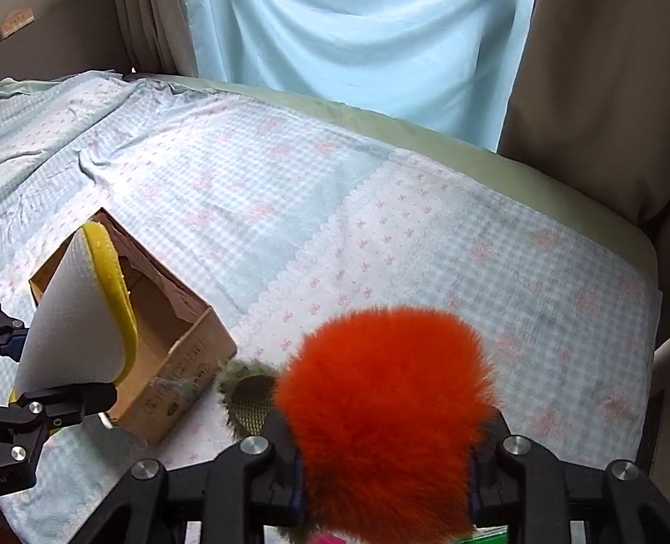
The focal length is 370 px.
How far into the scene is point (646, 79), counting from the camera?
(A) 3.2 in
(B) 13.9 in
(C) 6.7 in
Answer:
(B) 13.9 in
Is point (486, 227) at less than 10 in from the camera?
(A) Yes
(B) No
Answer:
(B) No
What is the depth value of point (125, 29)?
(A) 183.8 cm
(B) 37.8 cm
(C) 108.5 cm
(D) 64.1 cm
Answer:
(C) 108.5 cm
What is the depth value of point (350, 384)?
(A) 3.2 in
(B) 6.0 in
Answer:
(A) 3.2 in
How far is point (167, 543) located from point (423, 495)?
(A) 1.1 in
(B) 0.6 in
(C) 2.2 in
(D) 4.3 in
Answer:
(C) 2.2 in
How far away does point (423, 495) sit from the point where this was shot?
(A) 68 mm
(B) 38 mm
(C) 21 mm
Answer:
(A) 68 mm
